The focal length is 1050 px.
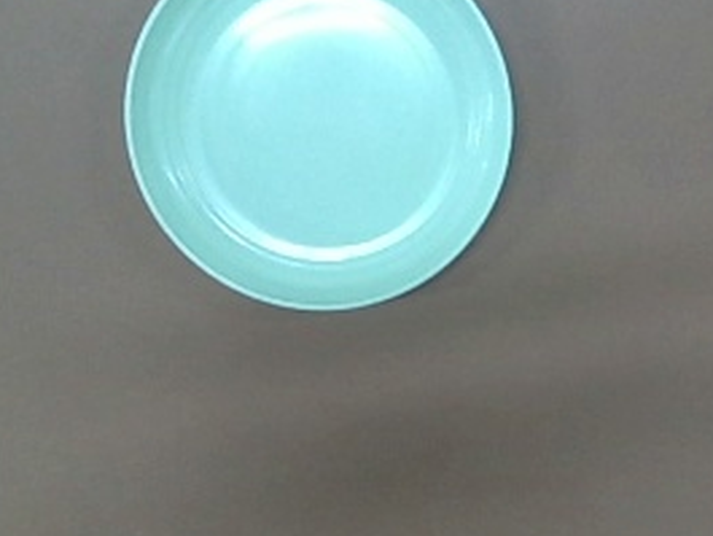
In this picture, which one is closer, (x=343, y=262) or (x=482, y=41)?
(x=482, y=41)

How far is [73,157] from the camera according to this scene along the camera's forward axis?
0.573 metres

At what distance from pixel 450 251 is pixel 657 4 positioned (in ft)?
0.558

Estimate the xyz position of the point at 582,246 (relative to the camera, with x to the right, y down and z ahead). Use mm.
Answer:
(124, -12, 561)

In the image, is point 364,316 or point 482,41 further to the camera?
point 364,316

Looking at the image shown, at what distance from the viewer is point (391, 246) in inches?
21.98

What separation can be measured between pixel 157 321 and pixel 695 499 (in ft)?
1.047

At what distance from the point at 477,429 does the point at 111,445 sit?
0.675 ft

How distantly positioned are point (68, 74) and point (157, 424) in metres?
0.197

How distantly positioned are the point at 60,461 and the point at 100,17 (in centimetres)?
24.8

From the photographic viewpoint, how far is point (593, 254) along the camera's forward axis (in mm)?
561

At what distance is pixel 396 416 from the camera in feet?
1.928

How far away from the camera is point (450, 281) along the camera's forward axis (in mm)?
570

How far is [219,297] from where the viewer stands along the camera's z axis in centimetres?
58.2

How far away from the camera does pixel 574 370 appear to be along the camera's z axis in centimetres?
57.5

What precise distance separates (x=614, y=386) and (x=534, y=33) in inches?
7.84

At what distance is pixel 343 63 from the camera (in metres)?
0.545

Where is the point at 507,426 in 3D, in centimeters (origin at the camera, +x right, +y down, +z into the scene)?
(8.6, 8.9, 58.4)

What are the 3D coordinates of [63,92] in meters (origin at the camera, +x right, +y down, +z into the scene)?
(-0.154, -0.093, 0.566)

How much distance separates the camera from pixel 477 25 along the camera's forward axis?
20.46 inches
